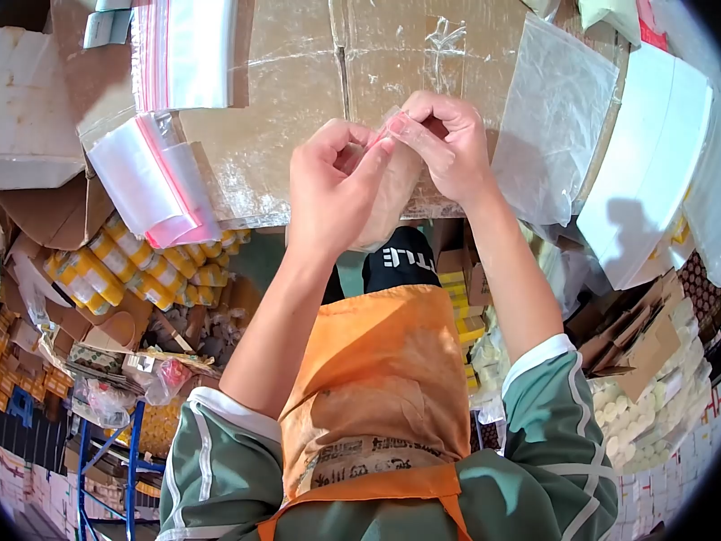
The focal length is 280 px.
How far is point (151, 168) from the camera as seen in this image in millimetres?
310

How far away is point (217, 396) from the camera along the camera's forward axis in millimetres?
248

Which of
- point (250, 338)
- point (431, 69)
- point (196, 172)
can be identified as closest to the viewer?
point (250, 338)

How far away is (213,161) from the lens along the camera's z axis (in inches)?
13.46

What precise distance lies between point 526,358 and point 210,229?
510mm

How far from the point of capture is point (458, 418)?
40.0 centimetres

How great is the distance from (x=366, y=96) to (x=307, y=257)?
233 millimetres

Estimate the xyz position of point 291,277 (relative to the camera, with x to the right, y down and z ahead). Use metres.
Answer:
(-0.055, 0.006, 0.214)

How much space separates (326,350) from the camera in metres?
0.449

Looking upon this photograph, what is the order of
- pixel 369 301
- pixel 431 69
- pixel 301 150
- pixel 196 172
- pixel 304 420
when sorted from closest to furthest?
pixel 301 150 → pixel 431 69 → pixel 196 172 → pixel 304 420 → pixel 369 301

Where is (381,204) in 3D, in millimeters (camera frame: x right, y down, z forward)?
(20, -61, 255)

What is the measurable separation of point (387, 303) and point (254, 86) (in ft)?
1.300

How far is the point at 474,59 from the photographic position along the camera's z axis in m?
0.256

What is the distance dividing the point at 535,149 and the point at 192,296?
121.3cm

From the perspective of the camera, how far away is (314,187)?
0.194m

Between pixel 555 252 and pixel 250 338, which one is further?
pixel 555 252

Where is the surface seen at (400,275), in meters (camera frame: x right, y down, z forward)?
(0.078, 0.010, 0.539)

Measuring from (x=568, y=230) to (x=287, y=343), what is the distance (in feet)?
2.416

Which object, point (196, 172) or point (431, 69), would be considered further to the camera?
point (196, 172)

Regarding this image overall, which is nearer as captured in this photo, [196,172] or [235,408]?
[235,408]

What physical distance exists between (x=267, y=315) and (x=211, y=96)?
0.909 ft

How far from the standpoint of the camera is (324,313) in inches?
19.57

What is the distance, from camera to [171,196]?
1.136 ft
